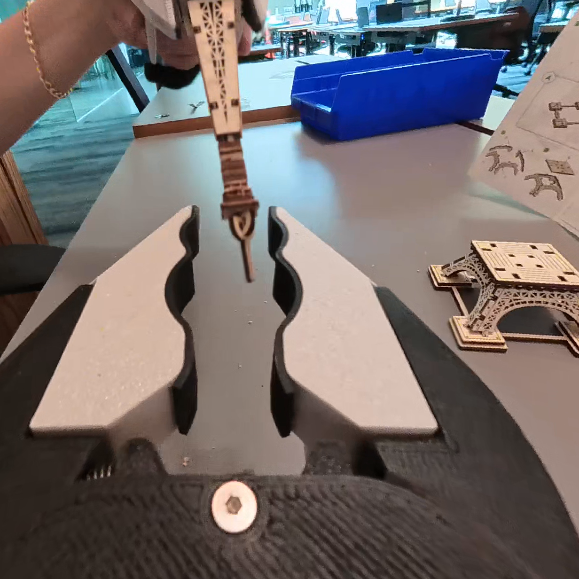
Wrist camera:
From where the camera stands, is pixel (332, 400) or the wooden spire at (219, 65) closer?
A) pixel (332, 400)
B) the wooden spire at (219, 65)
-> A) pixel (332, 400)
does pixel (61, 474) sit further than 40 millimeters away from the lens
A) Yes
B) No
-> A) Yes
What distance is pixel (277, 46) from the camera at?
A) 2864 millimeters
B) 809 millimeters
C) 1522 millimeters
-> A) 2864 millimeters
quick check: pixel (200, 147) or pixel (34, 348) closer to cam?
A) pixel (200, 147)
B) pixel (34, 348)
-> B) pixel (34, 348)
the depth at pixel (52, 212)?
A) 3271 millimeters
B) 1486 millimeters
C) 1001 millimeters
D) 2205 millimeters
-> D) 2205 millimeters
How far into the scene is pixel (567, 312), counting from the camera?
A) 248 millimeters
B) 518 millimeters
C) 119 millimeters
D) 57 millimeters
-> A) 248 millimeters
